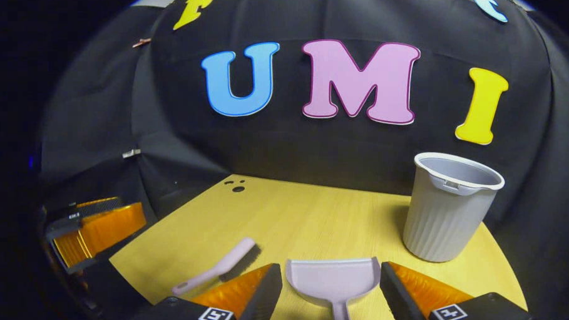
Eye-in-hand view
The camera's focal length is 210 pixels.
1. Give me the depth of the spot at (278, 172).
Approximately 69.5 cm
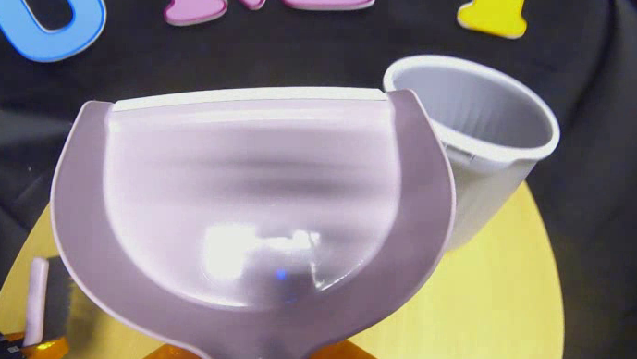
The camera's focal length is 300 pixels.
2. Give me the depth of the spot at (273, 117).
Approximately 16.6 cm
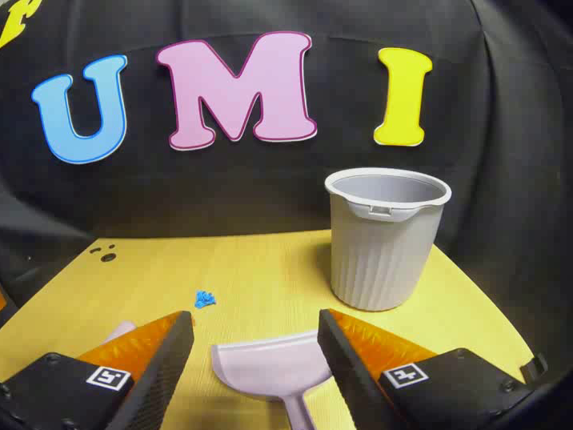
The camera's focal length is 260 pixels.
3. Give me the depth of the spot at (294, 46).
Approximately 48.0 cm
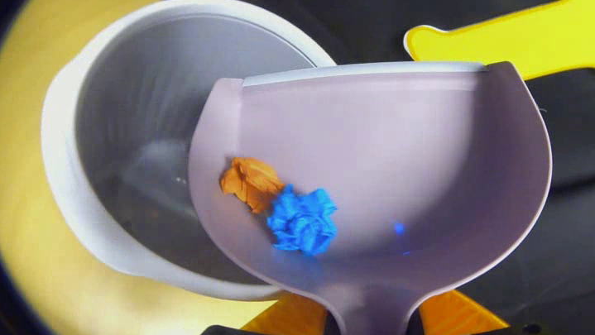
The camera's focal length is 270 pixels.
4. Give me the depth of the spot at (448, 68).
Approximately 13.8 cm
